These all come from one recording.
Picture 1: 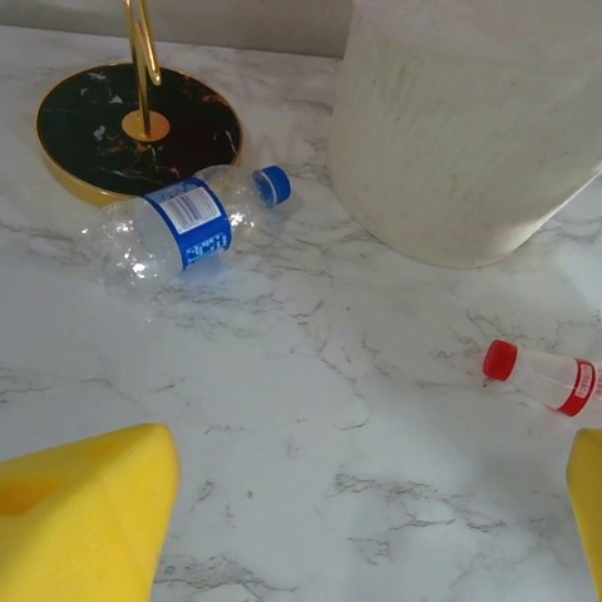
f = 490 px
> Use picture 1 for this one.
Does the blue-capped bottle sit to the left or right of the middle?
left
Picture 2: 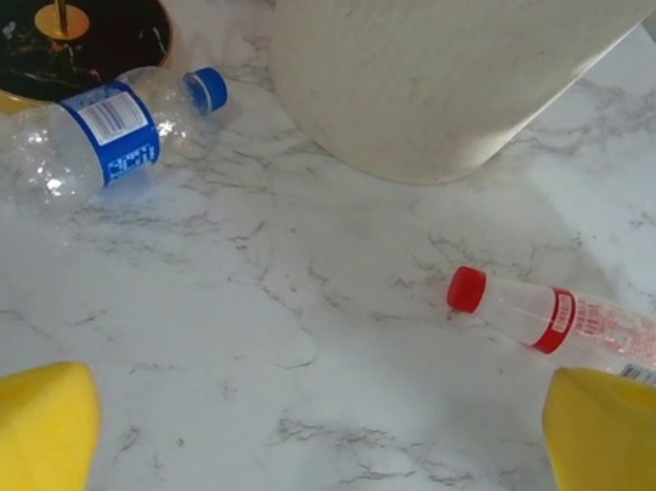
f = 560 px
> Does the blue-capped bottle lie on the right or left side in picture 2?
left
